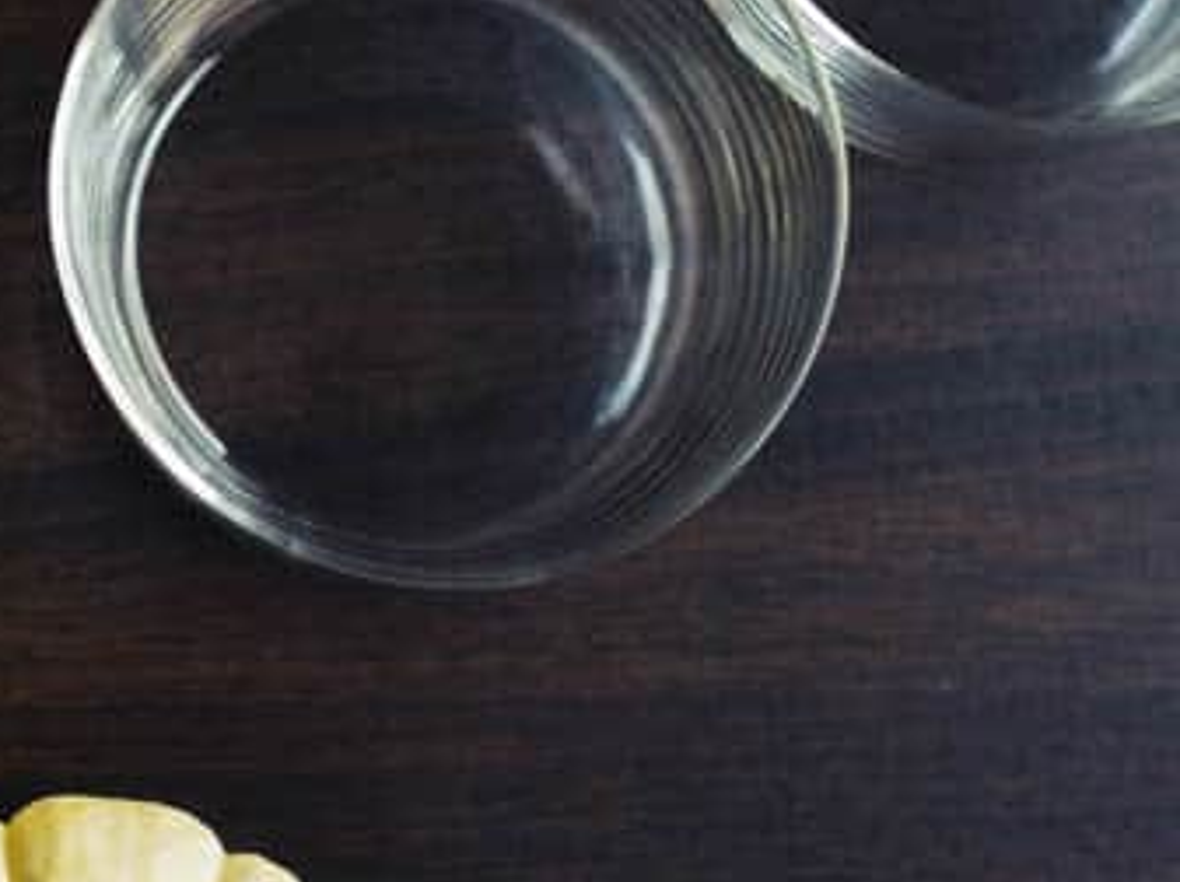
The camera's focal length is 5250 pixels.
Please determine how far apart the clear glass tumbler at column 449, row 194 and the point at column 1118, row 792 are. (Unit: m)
About 0.099 metres.
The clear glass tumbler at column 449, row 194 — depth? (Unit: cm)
58.8 centimetres from the camera.
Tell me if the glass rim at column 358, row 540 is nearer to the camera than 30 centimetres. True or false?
false
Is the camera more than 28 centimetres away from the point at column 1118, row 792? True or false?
true
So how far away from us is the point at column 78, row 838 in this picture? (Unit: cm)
Its depth is about 54.7 centimetres.
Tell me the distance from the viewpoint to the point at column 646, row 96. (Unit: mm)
Maybe 594 millimetres.
